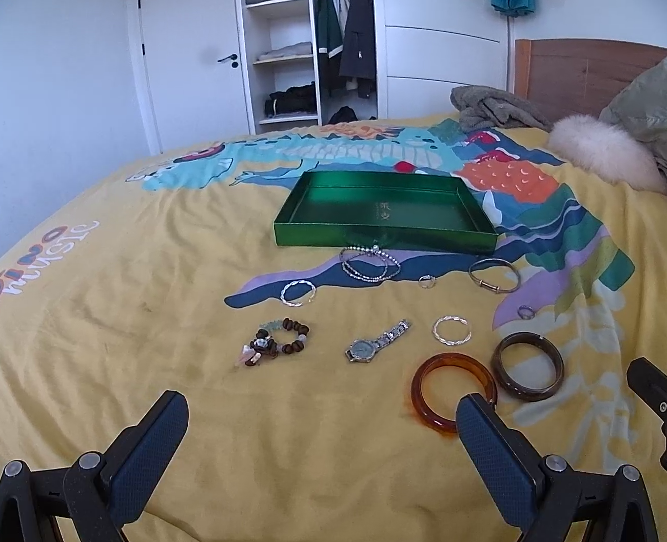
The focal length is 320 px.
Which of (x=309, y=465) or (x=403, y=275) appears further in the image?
(x=403, y=275)

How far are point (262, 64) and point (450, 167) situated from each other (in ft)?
5.155

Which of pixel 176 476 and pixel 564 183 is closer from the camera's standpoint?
pixel 176 476

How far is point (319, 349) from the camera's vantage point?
0.936 ft

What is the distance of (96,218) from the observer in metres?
0.615

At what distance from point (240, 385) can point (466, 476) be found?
0.200 metres

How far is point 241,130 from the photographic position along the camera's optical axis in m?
2.185

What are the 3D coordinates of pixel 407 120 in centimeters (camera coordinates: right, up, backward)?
(33.2, 67.6, -127.9)

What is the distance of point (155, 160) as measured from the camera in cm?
109.5

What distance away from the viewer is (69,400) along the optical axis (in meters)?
0.220

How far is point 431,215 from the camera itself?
0.491 meters

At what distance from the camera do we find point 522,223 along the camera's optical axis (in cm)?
44.1

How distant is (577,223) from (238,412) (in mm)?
514

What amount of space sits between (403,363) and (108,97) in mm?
2635

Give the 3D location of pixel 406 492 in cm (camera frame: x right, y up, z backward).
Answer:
(5.3, -15.2, -17.6)

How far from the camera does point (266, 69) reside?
171.3 cm

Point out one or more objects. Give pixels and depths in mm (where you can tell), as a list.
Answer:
- dark brown bangle (528,367)
- door (192,53): 1808 mm
- chain bracelet (369,264)
- grey cloth (494,104): 785 mm
- open wardrobe (305,38)
- wooden headboard (571,69)

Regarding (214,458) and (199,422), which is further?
(199,422)
